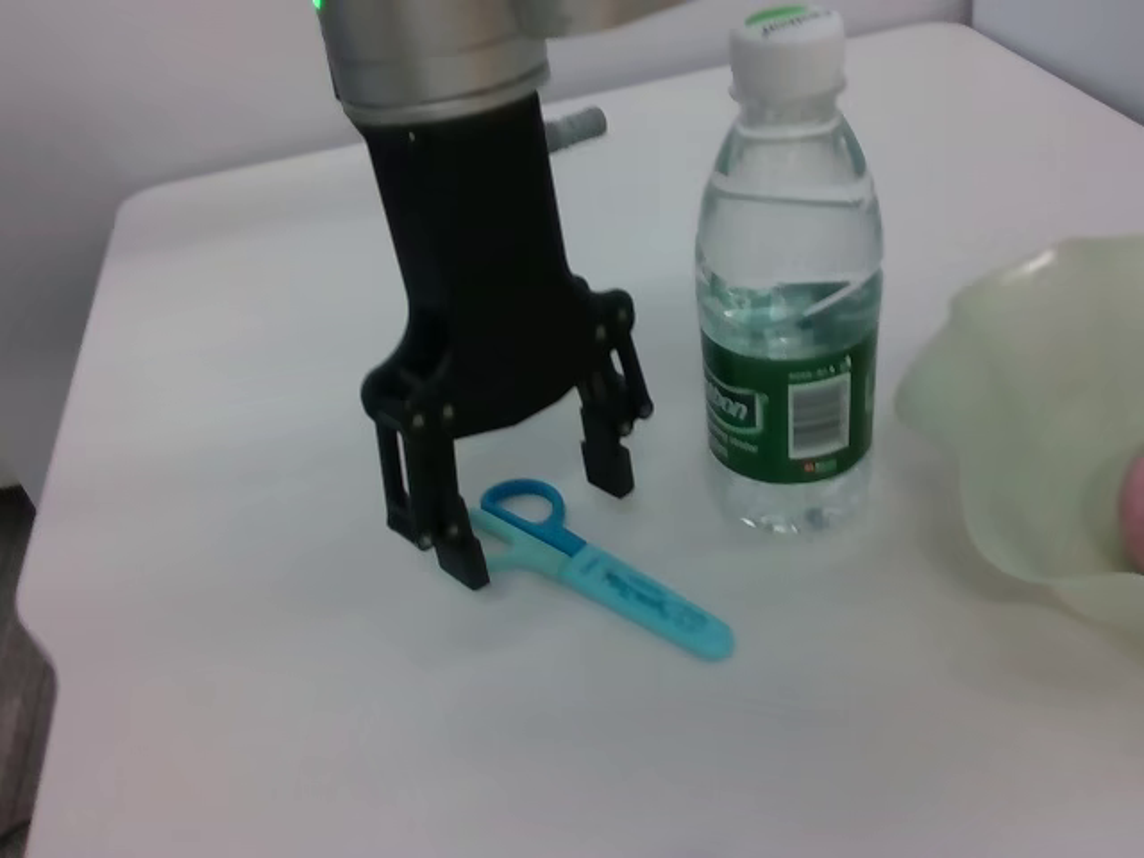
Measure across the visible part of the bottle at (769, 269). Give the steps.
Physical size ≈ 5.6 cm
Opposite edges: (698, 269), (880, 269)
Apparent size = 880 - 698 = 182 px
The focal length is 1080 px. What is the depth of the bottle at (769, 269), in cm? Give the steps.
Depth = focal length * physical size / apparent size = 1080 * 5.6 / 182 = 33.2 cm
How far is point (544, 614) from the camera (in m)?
0.38
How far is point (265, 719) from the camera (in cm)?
35.8
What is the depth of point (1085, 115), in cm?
64.2
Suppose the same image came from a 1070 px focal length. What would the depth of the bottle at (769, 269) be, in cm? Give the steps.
Depth = focal length * physical size / apparent size = 1070 * 5.6 / 182 = 32.9 cm
